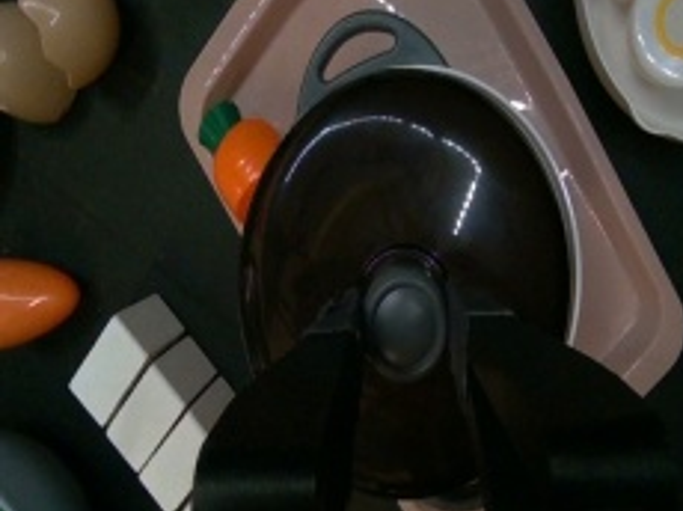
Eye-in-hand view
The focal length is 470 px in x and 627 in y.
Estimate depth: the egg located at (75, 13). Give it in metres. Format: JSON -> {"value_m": 0.22}
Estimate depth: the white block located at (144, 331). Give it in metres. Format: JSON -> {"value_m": 0.23}
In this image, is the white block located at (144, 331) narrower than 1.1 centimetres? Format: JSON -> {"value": false}
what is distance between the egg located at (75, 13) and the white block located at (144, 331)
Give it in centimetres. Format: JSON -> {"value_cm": 12}
